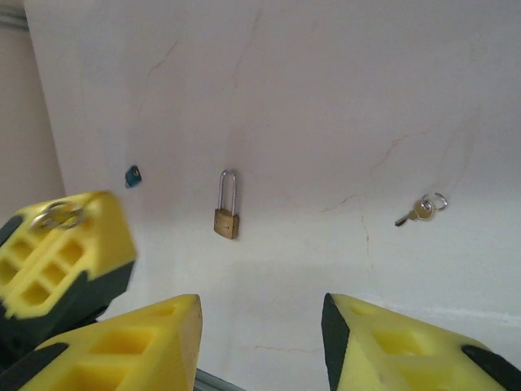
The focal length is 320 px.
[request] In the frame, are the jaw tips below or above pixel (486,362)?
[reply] above
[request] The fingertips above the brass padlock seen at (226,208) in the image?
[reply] no
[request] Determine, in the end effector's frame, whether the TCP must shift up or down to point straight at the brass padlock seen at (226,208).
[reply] down
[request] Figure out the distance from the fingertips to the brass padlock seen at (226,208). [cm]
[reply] 26.3 cm
